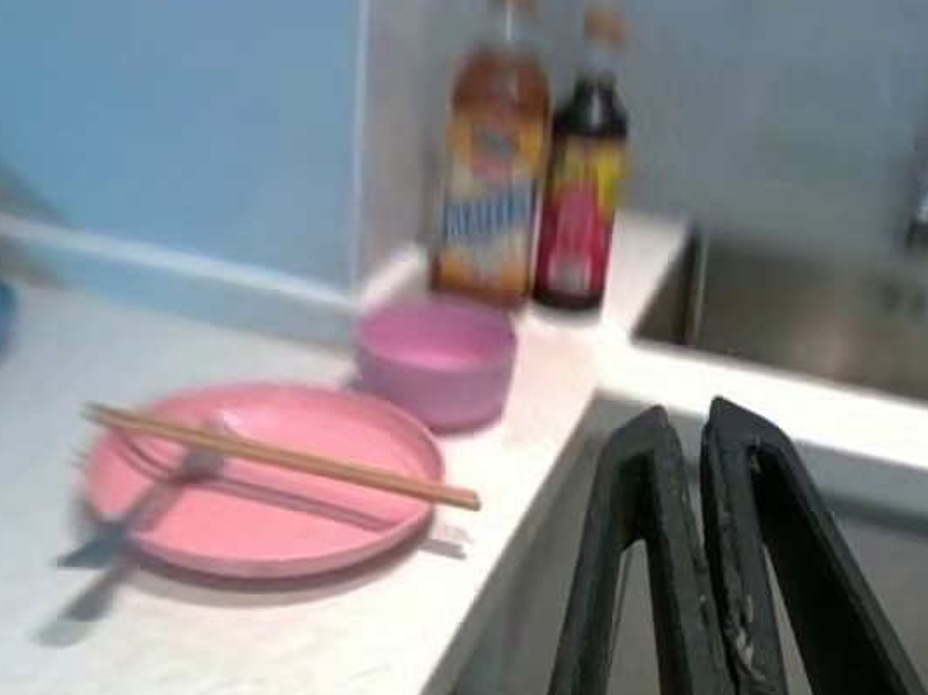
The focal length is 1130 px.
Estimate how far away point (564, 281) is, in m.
0.96
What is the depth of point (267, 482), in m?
0.69
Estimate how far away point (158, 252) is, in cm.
85.8
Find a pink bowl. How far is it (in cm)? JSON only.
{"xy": [408, 354], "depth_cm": 80.5}
